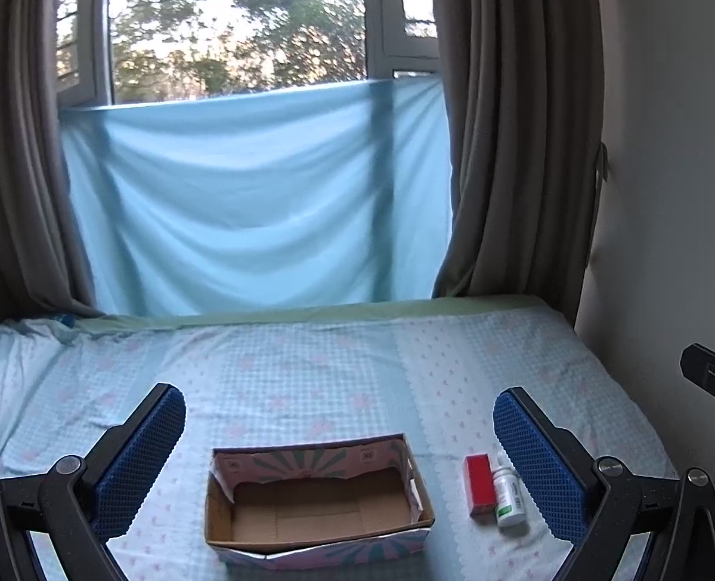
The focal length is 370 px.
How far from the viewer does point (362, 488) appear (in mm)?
551

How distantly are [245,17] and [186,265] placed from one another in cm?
83.4

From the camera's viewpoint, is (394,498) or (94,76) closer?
(394,498)

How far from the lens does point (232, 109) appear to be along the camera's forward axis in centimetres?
93.7

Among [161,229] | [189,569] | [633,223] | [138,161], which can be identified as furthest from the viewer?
[161,229]

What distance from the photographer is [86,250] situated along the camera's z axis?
3.470ft

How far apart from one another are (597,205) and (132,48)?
4.979 ft

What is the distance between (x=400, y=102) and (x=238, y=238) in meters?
0.659

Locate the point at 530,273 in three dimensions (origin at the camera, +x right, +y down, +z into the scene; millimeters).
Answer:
(552, -52, 1077)

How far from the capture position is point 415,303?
103.0cm

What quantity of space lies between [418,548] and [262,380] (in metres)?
0.490

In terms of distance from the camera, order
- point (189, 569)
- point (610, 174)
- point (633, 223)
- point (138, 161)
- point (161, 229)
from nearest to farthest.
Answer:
point (189, 569)
point (633, 223)
point (610, 174)
point (138, 161)
point (161, 229)

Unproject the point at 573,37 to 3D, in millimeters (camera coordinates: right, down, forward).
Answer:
(613, -693, 703)

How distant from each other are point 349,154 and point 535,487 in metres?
1.061

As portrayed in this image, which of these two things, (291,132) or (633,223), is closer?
(633,223)

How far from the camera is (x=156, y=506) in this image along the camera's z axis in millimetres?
484

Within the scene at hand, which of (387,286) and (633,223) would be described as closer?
(633,223)

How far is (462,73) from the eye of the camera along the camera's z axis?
79.6cm

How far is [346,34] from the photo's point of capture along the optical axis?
89.7cm

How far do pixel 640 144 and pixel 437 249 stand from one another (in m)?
0.750

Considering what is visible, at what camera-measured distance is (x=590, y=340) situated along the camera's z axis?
1008 mm

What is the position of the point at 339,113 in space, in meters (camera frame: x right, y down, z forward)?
(-0.048, -0.515, 0.980)

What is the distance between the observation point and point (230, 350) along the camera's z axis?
2.827 ft
